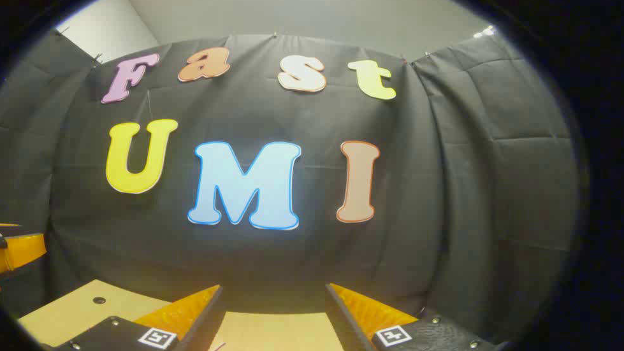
How far does the spot at pixel (297, 207) lie from the point of view of this shot?
Answer:
649mm.
What distance separates the spot at pixel (273, 83) from the camera?
Answer:
759mm.
Give the depth of the spot at pixel (215, 201) relative to the camera.
Answer:
598mm.
What's the depth of the spot at pixel (393, 286) in this frame?
Answer:
648mm.
If I drew a straight line from the spot at pixel (297, 207) to the spot at pixel (146, 209), how long would it be?
Answer:
537mm.
How far does the spot at pixel (116, 102) sit from the spot at pixel (393, 286)?
Answer:
1516mm.
Estimate the camera's range to the spot at pixel (146, 209).
Answer:
526mm.
Where along the depth axis is the spot at pixel (407, 191), counting from the camera?
Answer:
728mm.
